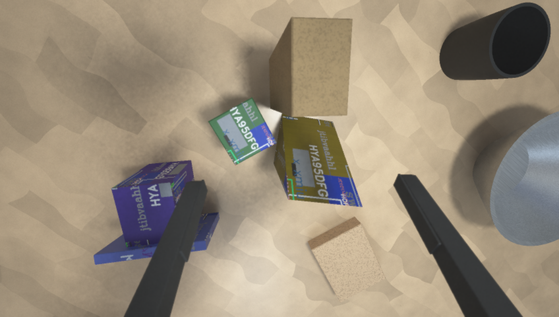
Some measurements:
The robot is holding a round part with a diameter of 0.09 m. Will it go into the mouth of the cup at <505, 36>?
No.
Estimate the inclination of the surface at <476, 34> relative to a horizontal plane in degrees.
Around 88°.
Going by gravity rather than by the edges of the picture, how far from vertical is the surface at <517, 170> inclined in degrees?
Around 90°.
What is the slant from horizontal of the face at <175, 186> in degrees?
Around 90°.
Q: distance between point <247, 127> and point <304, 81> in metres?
Around 0.06 m.
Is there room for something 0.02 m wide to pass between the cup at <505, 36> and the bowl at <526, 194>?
Yes.
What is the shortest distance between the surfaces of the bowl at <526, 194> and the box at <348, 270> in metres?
Around 0.12 m.
